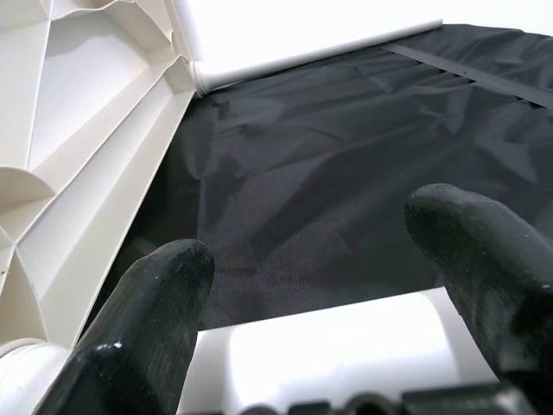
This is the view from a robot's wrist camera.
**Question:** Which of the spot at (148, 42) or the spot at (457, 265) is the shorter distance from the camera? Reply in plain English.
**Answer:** In the depth comparison of the spot at (148, 42) and the spot at (457, 265), the closer one is the spot at (457, 265).

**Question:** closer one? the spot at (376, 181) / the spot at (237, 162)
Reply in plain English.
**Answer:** The spot at (376, 181) and the spot at (237, 162) differ in depth, and the closer of them is the spot at (376, 181).

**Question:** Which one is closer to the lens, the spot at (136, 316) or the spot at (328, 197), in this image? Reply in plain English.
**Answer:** Between the spot at (136, 316) and the spot at (328, 197), the one that comes first in depth is the spot at (136, 316).

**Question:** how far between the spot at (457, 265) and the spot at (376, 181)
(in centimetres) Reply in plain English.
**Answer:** The distance separating the spot at (457, 265) and the spot at (376, 181) is roughly 21.8cm.

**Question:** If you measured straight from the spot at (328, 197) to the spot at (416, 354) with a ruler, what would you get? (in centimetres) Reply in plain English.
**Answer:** As the crow flies, the spot at (328, 197) to the spot at (416, 354) is 19.0cm.

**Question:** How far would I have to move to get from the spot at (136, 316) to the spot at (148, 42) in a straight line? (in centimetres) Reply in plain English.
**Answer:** Going straight from the spot at (136, 316) to the spot at (148, 42) covers 41.2cm.

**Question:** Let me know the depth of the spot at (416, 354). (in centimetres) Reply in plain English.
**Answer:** In this image, the depth of the spot at (416, 354) is roughly 8.9cm.

